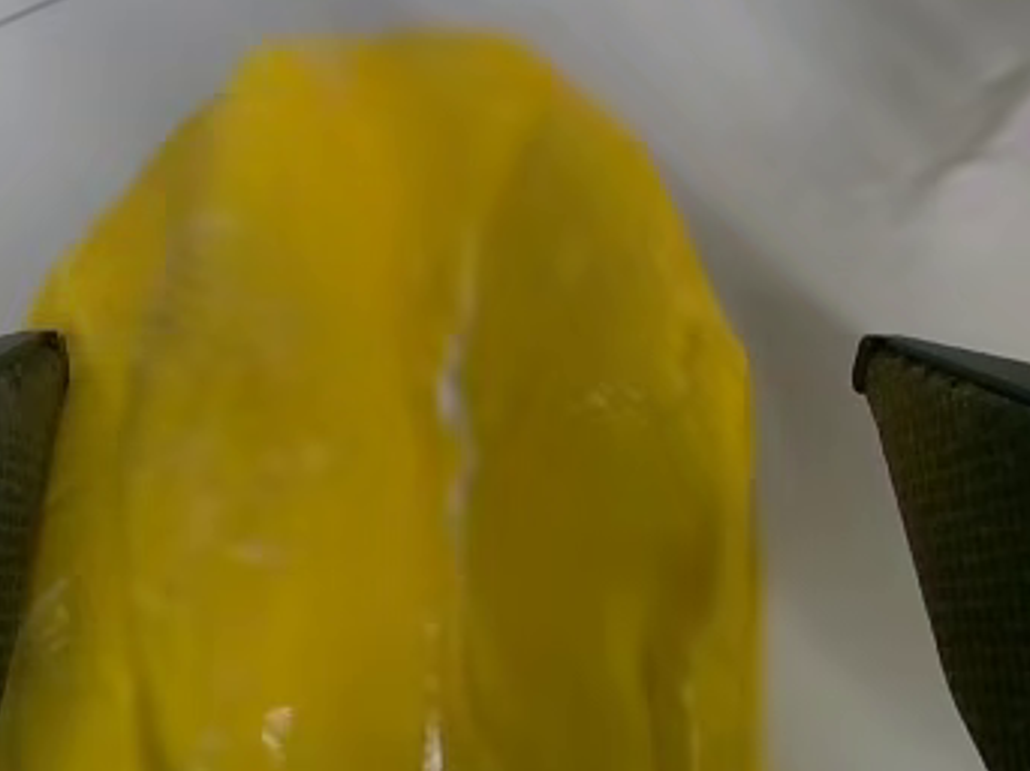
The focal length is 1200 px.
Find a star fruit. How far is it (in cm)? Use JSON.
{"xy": [408, 525], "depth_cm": 8.9}
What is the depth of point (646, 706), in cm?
8.2
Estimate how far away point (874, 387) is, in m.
0.094
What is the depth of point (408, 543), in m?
0.088
